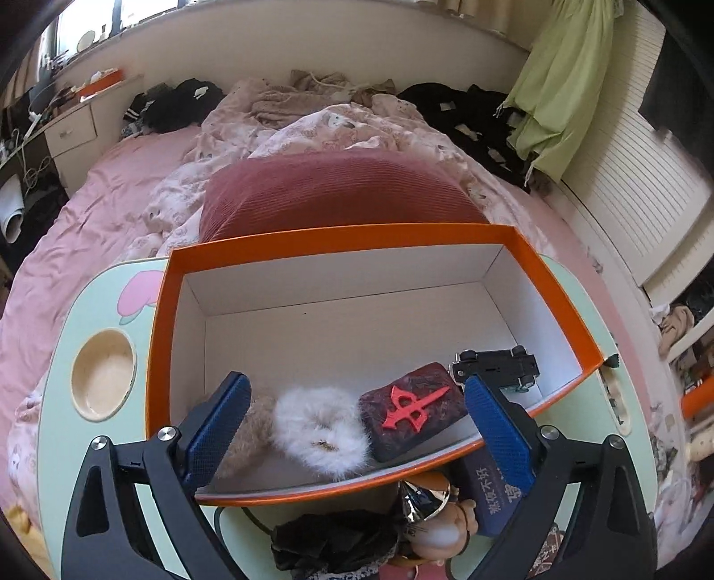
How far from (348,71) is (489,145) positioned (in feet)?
2.270

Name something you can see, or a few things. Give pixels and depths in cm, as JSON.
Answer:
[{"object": "dark case", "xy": [413, 411], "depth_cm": 12.8}]

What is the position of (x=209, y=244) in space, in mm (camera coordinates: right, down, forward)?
(-82, -31, 138)

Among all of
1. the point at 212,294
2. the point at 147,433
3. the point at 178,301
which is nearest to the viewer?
the point at 147,433

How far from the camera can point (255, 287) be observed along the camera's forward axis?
17.1 cm

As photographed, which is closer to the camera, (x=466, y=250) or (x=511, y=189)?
(x=466, y=250)

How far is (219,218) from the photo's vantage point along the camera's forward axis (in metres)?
0.251

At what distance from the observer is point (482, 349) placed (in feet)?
0.624

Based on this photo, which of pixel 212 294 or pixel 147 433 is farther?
pixel 212 294

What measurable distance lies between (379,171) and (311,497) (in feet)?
0.877

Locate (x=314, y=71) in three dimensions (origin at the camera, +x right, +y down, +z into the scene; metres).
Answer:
(-0.175, -0.978, 0.871)

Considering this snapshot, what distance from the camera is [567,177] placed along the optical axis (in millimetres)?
742

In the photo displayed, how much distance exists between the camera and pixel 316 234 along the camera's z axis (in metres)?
0.158

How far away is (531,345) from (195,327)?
0.240 metres

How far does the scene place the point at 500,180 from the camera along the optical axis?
0.860 m

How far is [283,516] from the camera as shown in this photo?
111mm

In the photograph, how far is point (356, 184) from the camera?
0.248 meters
